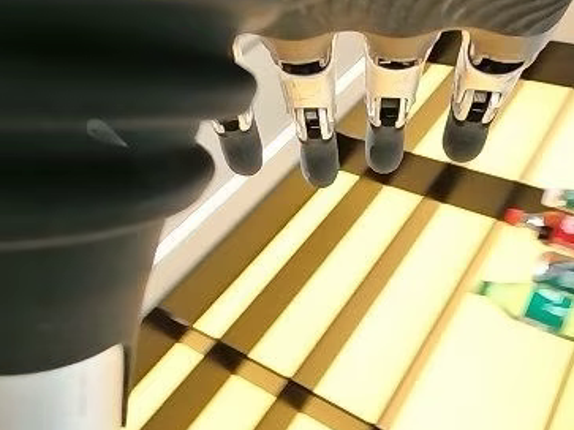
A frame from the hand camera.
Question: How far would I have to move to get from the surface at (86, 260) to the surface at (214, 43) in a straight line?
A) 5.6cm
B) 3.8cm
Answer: B)

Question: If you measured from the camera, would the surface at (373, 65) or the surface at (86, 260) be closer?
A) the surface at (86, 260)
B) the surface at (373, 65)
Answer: A)

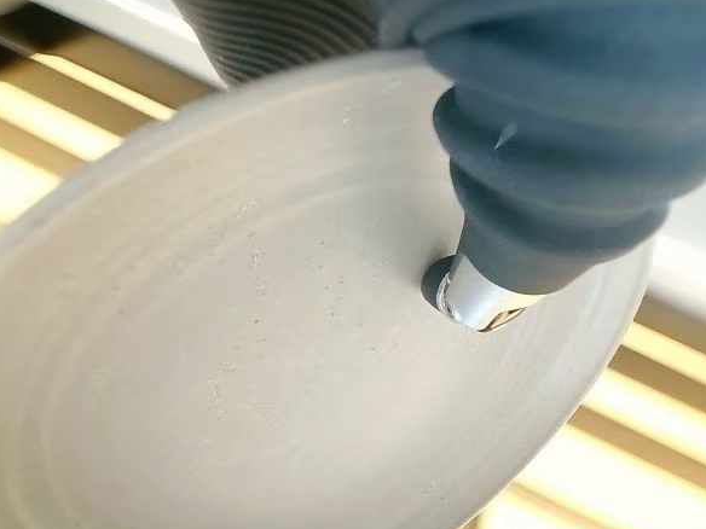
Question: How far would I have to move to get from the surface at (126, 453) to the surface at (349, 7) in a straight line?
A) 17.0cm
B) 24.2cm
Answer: A)

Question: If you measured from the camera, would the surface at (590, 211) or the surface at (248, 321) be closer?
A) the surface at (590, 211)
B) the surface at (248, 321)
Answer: A)

